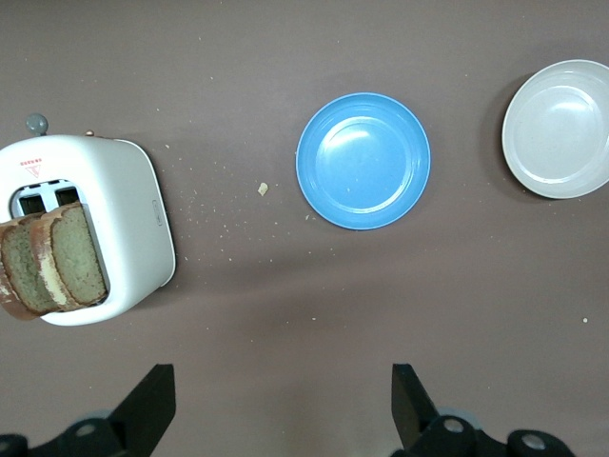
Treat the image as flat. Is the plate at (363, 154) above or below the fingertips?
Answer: above
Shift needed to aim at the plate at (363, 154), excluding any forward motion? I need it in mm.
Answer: right by 92; up by 144
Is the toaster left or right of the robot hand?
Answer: left
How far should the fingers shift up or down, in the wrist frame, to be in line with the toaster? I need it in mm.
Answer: up by 108
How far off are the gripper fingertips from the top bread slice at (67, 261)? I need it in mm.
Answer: 315
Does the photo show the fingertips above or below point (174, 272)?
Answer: below
